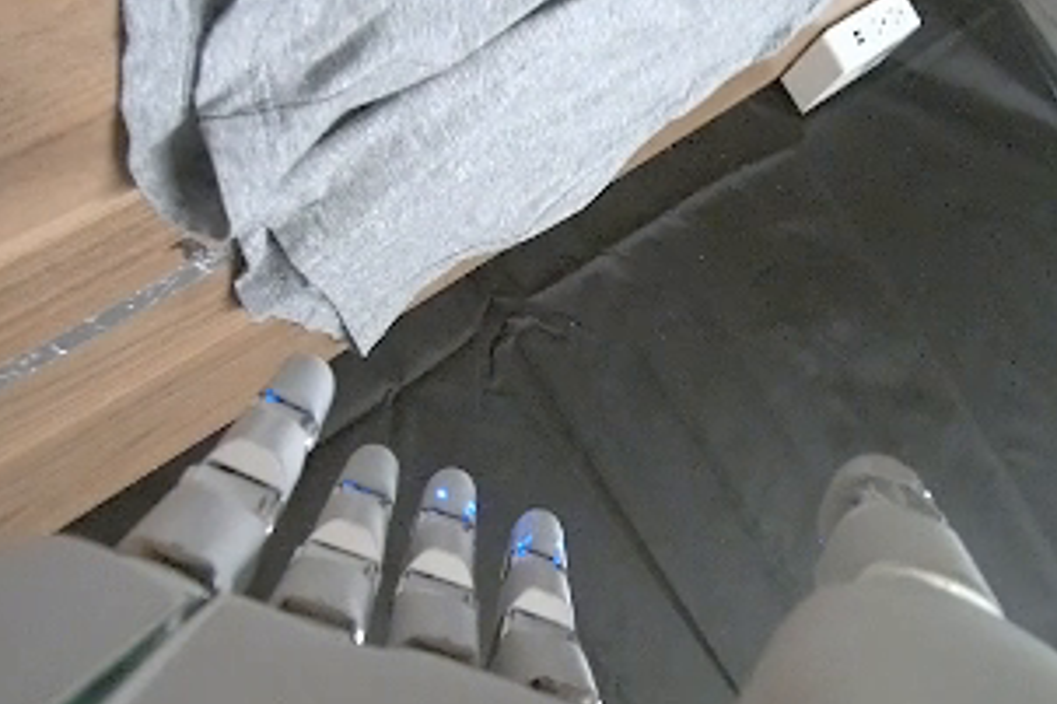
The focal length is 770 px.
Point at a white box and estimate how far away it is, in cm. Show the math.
Location: (848, 47)
Edge pixels: (788, 89), (911, 7)
Size in the image = √((911 − 788)² + (89 − 7)²) = 148 px
Real size ≈ 15.7 cm
Distance = focal length × real size ÷ size in the image = 770 × 15.7 ÷ 148 = 81.7 cm
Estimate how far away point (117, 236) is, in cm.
28.7
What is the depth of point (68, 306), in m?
0.308
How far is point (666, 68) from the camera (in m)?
0.506
